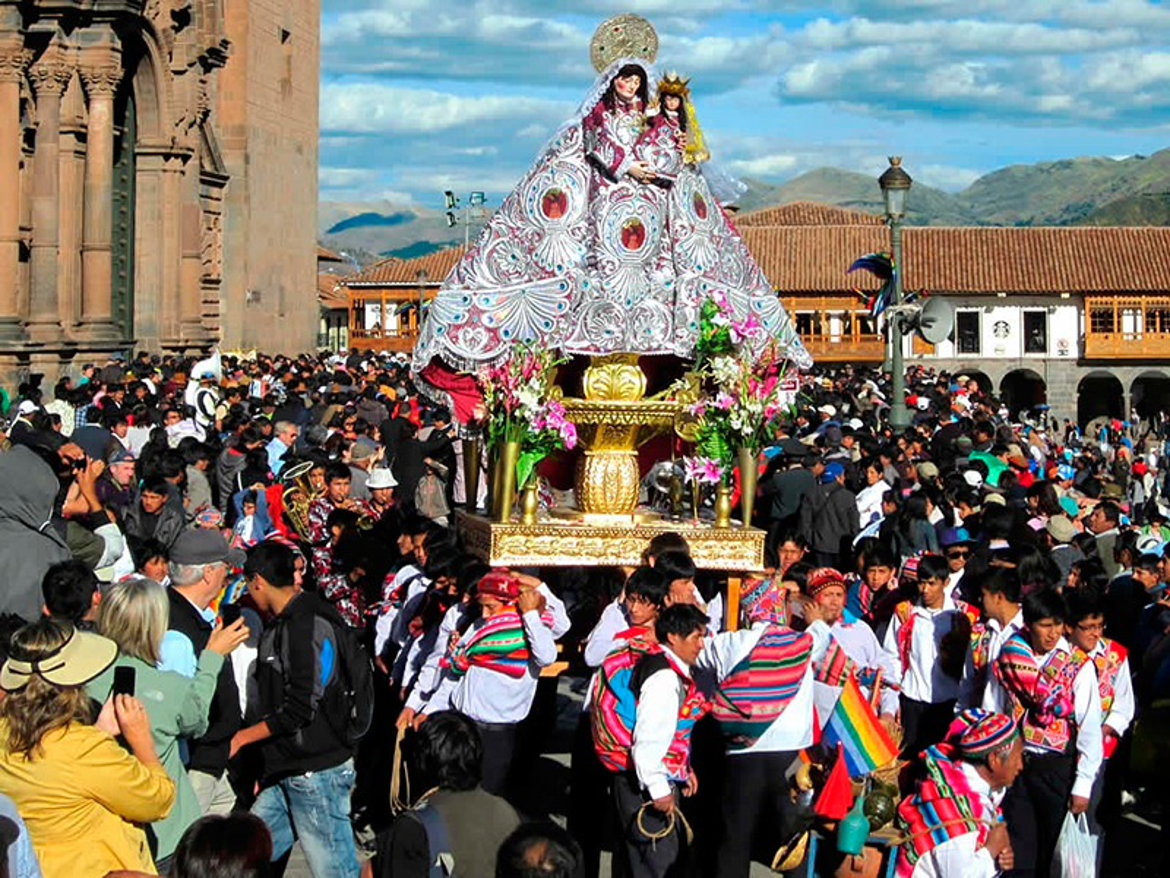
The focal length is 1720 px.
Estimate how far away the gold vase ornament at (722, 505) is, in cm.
993.0
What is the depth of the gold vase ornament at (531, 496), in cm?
979.7
